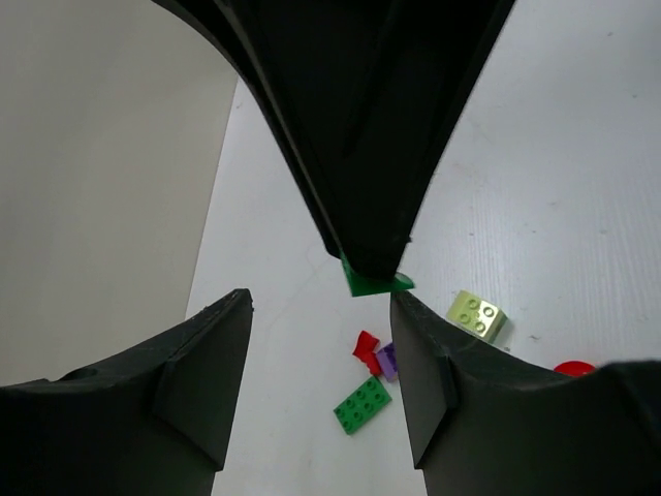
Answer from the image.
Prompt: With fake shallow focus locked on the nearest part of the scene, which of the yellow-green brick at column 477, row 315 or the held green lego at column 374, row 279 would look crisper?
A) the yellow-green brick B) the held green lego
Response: B

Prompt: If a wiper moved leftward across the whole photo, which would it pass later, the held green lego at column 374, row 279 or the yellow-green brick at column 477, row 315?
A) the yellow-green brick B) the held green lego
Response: B

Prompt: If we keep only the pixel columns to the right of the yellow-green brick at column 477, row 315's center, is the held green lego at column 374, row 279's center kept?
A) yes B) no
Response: B

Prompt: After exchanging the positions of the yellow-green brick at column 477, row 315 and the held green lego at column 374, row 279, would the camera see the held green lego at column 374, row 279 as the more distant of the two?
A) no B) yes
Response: B

